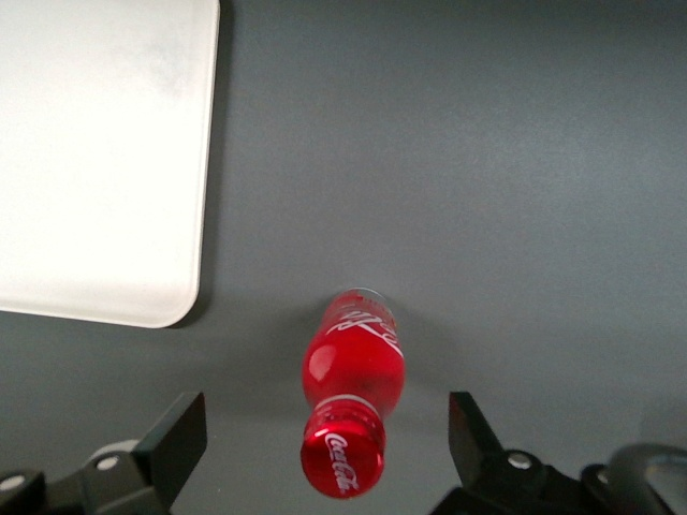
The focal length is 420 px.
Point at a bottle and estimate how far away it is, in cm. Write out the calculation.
Location: (354, 369)
Edge pixels: (305, 393), (399, 394)
Size in pixels = sqrt((399 - 305)^2 + (394 - 393)^2) = 94 px
True size: about 4.3 cm
Depth = focal length * true size / size in pixels = 420 * 4.3 / 94 = 19.2 cm
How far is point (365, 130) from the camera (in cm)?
30.1
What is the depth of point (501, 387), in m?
0.315
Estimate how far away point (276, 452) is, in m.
0.324
